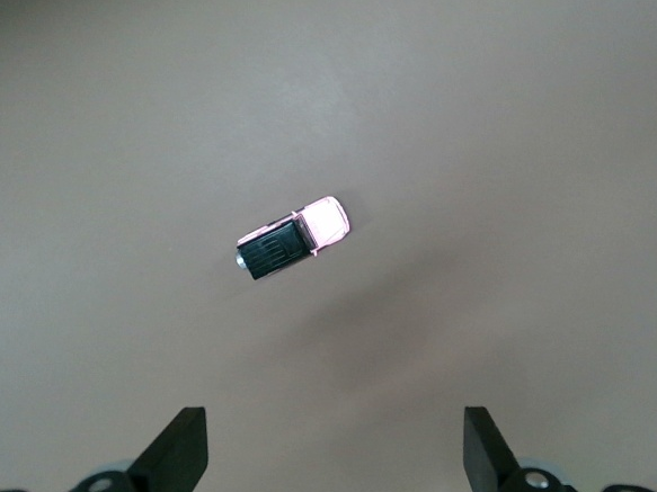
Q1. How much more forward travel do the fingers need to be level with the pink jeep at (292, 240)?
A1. 32.3 centimeters.

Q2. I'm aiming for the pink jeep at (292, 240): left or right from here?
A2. Left.

